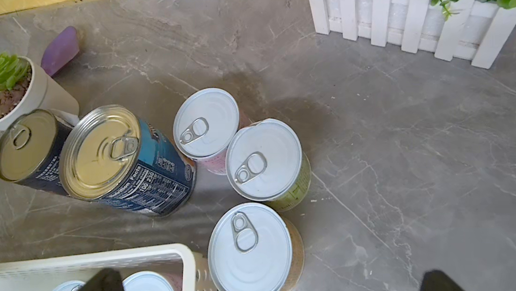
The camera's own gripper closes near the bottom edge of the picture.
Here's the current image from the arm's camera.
How far across, left or right, is the metal-topped can located at <269, 169> from the jaws? (Unit: cm)
0.3 to the right
how far r the fingers from the partly hidden small can located at <256, 251>
(Unit: cm) Number only.
19.0
Quick one: depth of the metal-topped can located at <269, 169>? (Unit: cm) Number only.
30.0
